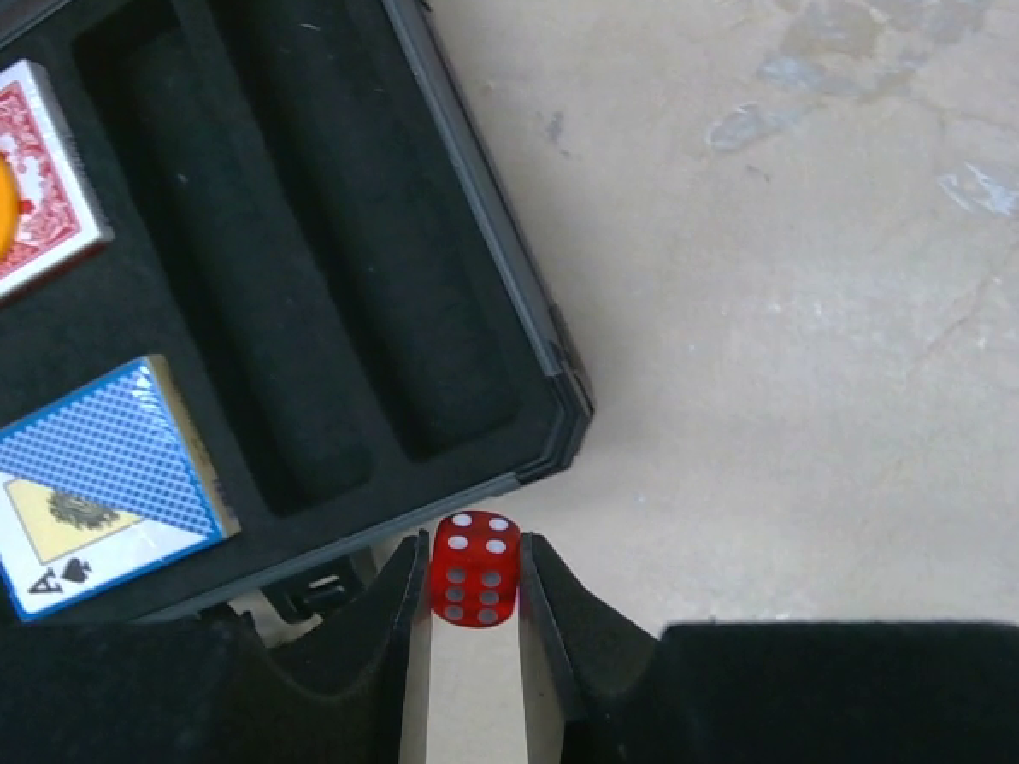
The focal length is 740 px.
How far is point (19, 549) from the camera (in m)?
0.257
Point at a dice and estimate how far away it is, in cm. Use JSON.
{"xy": [477, 537], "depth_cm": 12.8}
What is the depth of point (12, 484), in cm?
25.6
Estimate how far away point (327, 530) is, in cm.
24.0
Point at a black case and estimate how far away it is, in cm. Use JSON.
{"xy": [317, 269], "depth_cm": 23.3}
